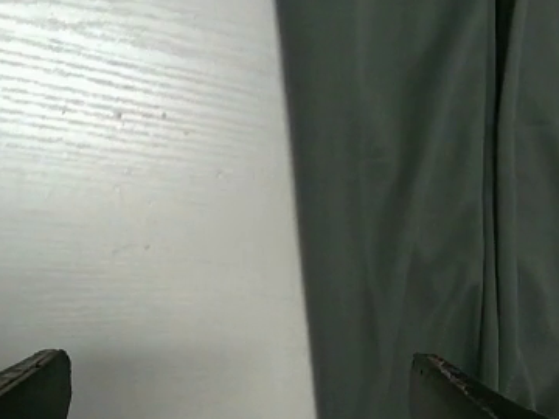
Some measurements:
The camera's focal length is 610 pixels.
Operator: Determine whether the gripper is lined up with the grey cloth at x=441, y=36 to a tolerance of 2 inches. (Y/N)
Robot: N
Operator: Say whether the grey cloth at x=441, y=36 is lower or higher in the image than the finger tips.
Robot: higher
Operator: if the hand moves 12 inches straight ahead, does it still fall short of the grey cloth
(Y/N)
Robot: N
